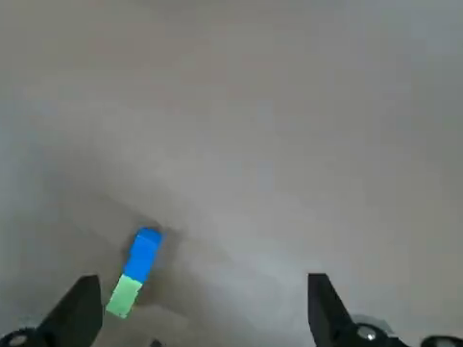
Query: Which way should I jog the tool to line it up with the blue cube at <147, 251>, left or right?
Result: Left
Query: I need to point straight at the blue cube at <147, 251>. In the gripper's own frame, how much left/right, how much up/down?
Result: 58 mm to the left, then 47 mm down
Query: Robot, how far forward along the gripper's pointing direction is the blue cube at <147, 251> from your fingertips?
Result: 144 mm
